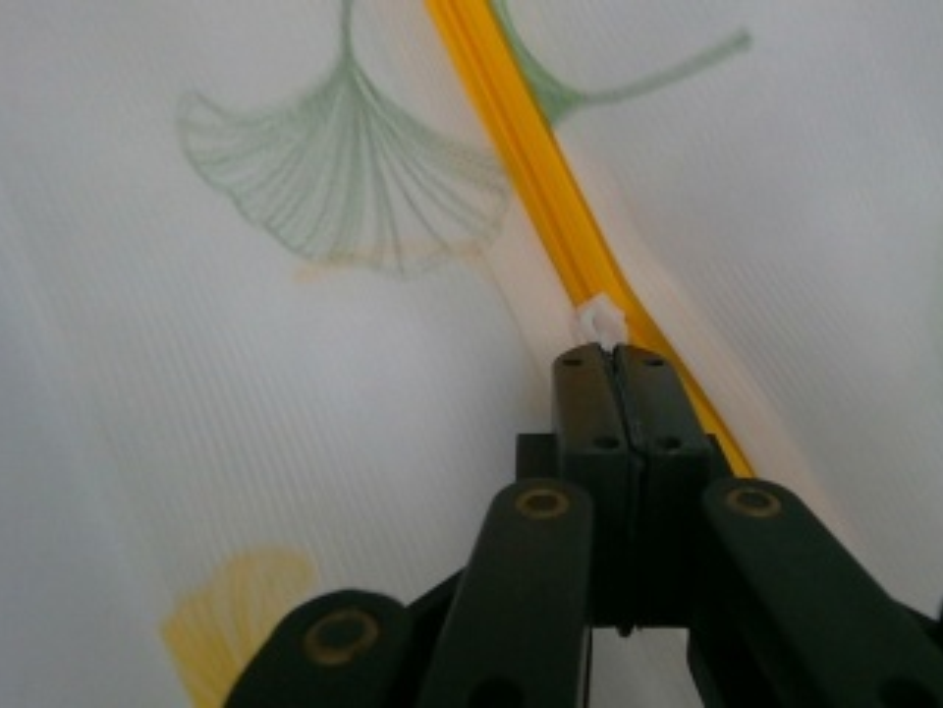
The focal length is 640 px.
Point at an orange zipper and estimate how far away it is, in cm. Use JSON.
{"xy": [520, 134], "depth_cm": 12.5}
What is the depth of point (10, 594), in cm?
10.9
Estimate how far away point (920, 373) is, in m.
0.131
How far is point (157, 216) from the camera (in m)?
0.116
